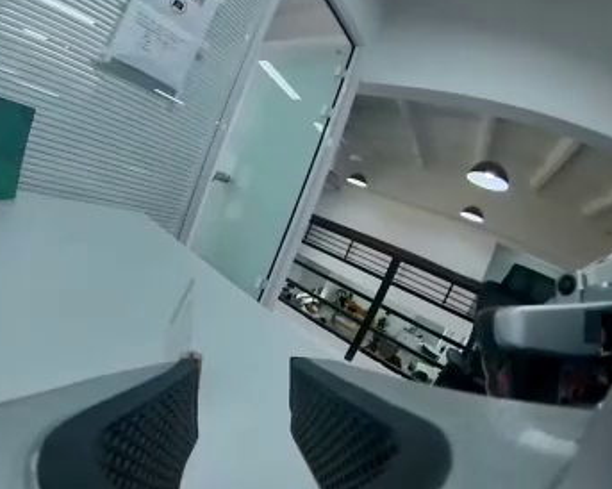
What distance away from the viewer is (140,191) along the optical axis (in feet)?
3.018

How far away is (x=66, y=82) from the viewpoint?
1.792ft

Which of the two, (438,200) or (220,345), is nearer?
(220,345)

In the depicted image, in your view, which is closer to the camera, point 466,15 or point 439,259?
point 466,15

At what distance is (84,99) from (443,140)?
5.907 m

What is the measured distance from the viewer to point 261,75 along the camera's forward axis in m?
2.119

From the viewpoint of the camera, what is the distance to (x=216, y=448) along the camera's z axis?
21.5cm

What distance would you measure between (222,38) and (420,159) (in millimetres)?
5814

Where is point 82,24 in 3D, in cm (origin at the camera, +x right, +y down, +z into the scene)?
(-66.3, -69.4, 49.8)

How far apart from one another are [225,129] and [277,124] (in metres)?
1.068

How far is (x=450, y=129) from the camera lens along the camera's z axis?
4.607 meters

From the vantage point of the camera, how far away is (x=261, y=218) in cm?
215.7

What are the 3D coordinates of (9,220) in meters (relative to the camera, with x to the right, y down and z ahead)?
(-0.619, -0.042, 0.361)

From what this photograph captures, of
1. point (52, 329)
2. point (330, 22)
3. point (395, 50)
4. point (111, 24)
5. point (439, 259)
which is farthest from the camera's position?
point (439, 259)

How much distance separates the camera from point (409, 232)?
5.913m

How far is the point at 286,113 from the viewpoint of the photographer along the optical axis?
206.6 cm

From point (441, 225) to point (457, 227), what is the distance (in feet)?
1.130

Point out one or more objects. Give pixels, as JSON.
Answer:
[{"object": "card holder", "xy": [184, 307]}]
